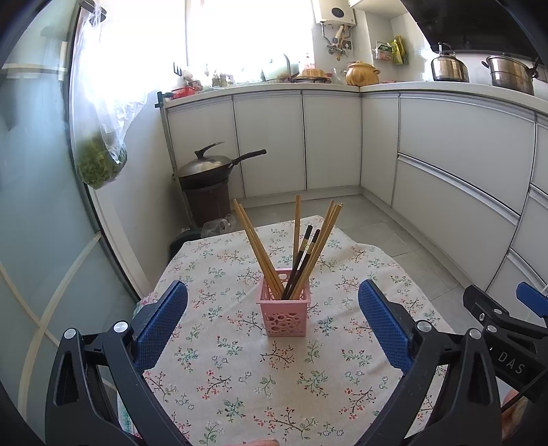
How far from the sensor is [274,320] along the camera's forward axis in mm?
309

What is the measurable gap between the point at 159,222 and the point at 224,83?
4.240 ft

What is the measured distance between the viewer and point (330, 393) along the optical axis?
229 mm

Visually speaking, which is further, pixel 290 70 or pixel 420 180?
pixel 290 70

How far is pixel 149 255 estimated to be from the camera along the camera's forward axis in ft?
2.460

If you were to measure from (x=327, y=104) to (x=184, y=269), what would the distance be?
119.0 cm

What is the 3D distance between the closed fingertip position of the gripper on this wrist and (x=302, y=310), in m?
0.188

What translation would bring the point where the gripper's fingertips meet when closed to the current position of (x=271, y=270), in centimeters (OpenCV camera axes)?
(-0.4, 4.1, 20.9)

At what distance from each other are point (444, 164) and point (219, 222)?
3.215ft

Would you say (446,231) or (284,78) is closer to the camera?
(446,231)

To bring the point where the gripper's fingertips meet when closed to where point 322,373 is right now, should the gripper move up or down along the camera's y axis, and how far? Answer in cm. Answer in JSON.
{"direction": "down", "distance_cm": 19.6}

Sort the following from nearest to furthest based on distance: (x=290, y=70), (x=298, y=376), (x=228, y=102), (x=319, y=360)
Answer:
(x=298, y=376), (x=319, y=360), (x=228, y=102), (x=290, y=70)

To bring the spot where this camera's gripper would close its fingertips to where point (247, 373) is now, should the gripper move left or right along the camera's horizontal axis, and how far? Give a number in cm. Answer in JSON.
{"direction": "left", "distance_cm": 4.1}

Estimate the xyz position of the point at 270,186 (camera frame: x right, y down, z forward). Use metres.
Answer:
(-0.025, -0.240, 1.346)

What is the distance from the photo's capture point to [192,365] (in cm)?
28.2

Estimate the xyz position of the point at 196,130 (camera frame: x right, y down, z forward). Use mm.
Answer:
(-455, -548, 1089)

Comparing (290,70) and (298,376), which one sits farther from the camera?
(290,70)

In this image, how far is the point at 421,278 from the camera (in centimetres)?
71.5

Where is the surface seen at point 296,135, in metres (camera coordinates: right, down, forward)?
(0.134, -0.535, 1.199)

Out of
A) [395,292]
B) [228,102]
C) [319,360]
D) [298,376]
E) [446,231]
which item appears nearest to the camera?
[298,376]

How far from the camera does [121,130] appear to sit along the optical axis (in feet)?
0.798

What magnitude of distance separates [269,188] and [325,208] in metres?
0.384

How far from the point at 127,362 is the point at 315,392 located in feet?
0.979

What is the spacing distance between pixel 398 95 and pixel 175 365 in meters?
1.290

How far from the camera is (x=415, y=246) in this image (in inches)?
35.13

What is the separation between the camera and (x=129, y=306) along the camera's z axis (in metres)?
0.415

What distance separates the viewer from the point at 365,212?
1.244m
